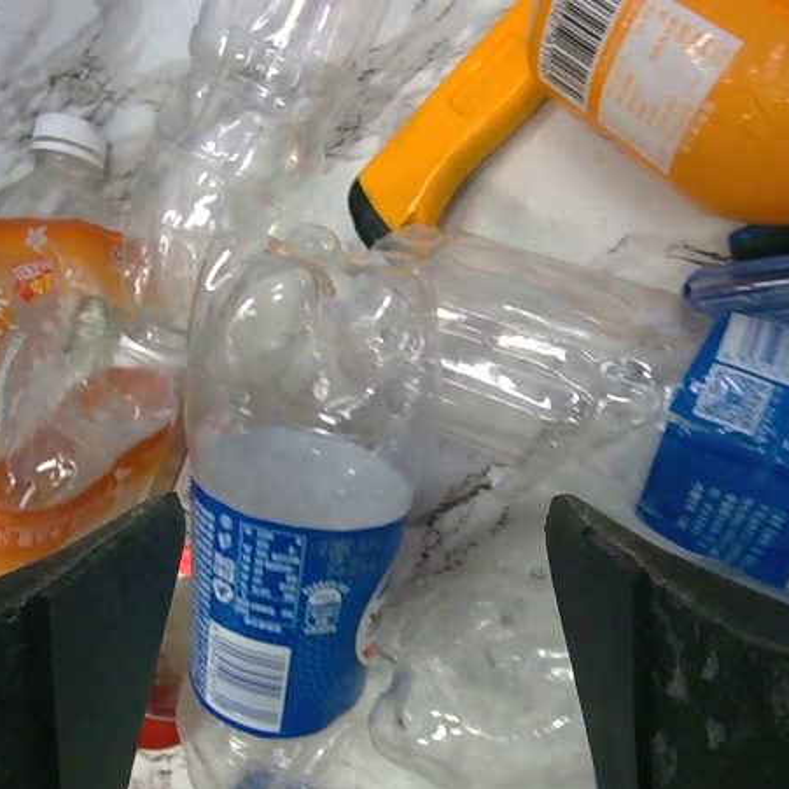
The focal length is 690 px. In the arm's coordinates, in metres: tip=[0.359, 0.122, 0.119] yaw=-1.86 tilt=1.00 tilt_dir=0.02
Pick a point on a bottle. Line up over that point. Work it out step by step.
Bottle: at (781, 112)
Where the gripper would land: (500, 495)
Offset right in the image ≈ 0.087 m
Offset up in the image ≈ 0.090 m
Image right, in the arm's axes = (cos(yaw), sin(yaw)) = (cos(-1.86), sin(-1.86)) = (-0.285, -0.958)
Image up, in the arm's axes = (-sin(yaw), cos(yaw)) = (0.958, -0.285)
Move = offset right × image right + offset up × image up = 0.087 × (-0.285, -0.958) + 0.090 × (0.958, -0.285) = (0.061, -0.109) m
Goal = tip + move = (0.359, 0.122) + (0.061, -0.109) = (0.420, 0.013) m
Length of the move = √(0.061² + (-0.109)²) = 0.125 m
Lined up before the move (within 0.02 m)? 0.125 ≥ 0.02, so no
